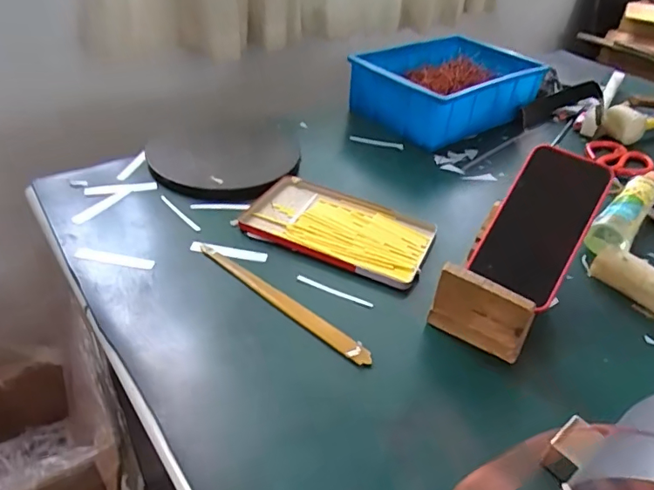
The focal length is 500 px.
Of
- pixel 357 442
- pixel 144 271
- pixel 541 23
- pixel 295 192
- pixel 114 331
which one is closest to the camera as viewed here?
pixel 357 442

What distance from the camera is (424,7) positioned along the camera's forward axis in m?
1.27

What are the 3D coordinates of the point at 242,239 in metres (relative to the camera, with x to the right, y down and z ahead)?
(-0.089, -0.006, 0.522)

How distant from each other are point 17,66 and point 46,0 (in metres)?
0.29

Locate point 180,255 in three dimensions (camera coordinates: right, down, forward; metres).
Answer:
(-0.146, 0.010, 0.493)

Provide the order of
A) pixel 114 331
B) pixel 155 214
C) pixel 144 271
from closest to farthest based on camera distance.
pixel 114 331, pixel 144 271, pixel 155 214

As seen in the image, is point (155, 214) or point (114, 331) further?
point (155, 214)

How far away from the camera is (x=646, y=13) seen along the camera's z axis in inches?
59.04

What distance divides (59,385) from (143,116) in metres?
0.59

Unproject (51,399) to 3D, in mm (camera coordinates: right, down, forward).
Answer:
(-518, 291, 932)

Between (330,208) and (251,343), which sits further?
(330,208)

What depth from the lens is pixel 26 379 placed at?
885 millimetres

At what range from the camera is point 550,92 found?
2.819 ft

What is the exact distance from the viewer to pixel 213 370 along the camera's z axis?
0.40m

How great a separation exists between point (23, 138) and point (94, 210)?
88.0 cm

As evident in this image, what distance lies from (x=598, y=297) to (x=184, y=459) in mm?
422

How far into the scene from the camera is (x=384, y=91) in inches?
28.54

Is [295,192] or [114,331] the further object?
[295,192]

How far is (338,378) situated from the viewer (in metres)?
0.41

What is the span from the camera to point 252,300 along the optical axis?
45.1 centimetres

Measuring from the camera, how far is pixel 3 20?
94.1 centimetres

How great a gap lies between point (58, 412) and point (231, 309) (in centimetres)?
72.8

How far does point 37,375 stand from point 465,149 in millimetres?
829
